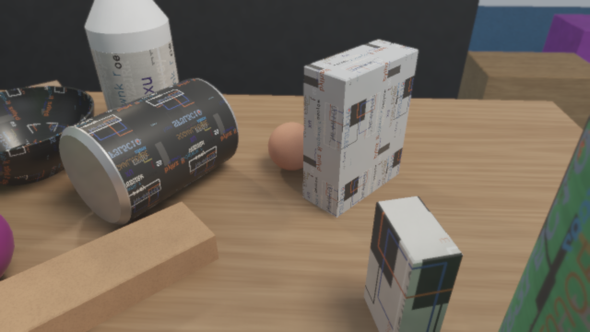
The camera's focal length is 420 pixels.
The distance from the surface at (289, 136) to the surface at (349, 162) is 6.5 centimeters.
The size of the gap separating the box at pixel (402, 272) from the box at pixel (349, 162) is 7.1 centimeters.
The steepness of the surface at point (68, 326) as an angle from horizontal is 90 deg.
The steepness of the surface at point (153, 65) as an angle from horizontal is 90 deg.
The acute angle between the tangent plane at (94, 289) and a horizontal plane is 1 deg.
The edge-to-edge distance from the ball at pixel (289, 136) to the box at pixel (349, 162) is 1.8 centimeters.
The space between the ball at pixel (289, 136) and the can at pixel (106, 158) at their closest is 2.5 centimeters.
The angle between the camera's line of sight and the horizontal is 33 deg.
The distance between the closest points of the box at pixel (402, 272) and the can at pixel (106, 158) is 14.5 centimeters.
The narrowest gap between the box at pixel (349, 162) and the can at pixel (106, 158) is 6.1 centimeters.
